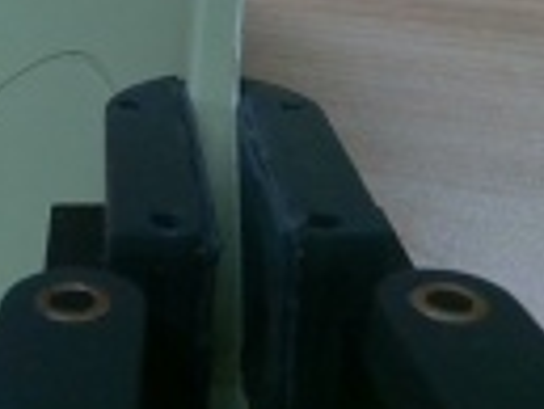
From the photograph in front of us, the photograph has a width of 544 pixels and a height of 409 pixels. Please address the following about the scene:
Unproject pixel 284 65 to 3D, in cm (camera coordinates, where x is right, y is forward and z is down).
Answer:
(0.2, 19.3, -2.9)

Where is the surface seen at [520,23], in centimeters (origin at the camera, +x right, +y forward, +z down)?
(4.8, 18.5, -3.6)

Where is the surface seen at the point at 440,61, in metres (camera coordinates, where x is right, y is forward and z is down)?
(0.033, 0.186, -0.029)

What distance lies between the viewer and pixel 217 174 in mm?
98

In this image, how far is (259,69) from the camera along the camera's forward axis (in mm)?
195

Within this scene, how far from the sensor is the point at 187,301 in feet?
0.260

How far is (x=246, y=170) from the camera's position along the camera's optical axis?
94 mm

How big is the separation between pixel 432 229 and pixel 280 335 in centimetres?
10.0

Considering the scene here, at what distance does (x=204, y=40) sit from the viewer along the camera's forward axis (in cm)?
11.2

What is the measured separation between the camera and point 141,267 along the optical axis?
78 millimetres

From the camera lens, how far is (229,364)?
0.091 meters

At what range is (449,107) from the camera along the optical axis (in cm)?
18.3

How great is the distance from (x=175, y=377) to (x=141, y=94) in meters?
0.041

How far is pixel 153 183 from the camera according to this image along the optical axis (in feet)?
0.278
